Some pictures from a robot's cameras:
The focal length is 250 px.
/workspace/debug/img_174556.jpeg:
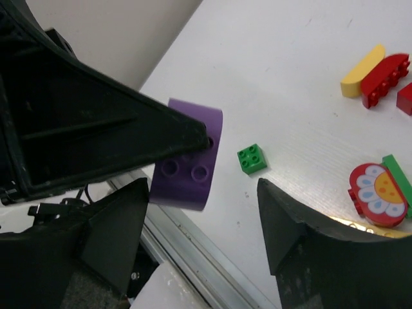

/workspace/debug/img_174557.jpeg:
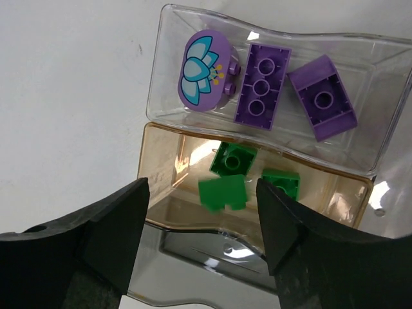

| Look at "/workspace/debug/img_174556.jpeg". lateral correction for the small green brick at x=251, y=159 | right: 0.060m |
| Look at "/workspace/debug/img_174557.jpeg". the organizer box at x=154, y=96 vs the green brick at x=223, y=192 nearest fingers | the green brick |
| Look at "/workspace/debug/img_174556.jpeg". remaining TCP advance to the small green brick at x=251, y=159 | 0.137m |
